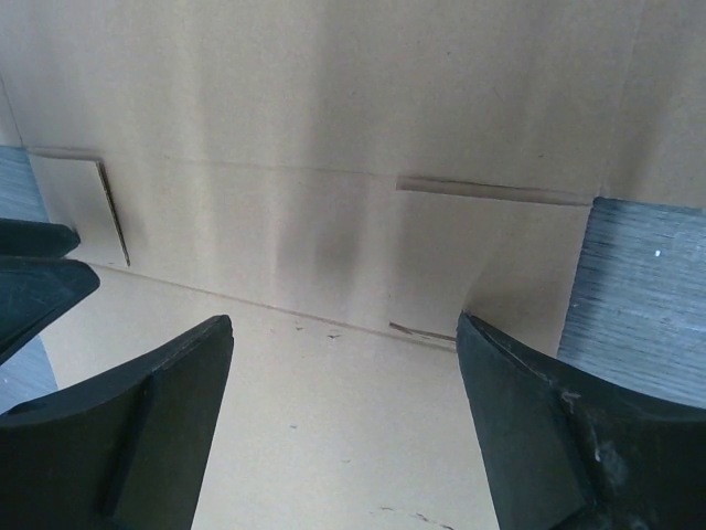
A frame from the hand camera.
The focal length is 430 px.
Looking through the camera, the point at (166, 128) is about 178 millimetres away.
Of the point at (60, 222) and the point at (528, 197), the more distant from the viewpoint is the point at (60, 222).
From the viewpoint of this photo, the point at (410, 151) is 138 millimetres away.
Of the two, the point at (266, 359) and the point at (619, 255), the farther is the point at (266, 359).
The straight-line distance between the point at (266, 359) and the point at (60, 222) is 142 millimetres.
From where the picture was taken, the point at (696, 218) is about 112 millimetres away.
